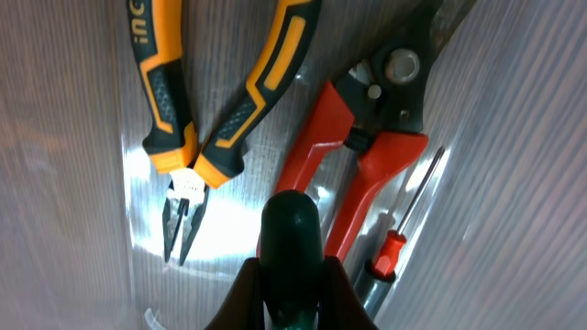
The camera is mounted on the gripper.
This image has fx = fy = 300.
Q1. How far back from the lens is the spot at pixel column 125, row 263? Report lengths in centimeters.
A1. About 17.8 cm

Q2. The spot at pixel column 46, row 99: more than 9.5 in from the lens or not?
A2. No

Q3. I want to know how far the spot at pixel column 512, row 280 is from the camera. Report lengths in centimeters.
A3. About 18.1 cm

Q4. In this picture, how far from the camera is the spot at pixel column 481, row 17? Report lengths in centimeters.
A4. About 11.8 cm

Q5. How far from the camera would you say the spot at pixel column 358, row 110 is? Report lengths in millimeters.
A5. About 123 mm

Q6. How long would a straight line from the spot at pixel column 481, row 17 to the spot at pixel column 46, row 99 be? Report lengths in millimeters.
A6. About 192 mm

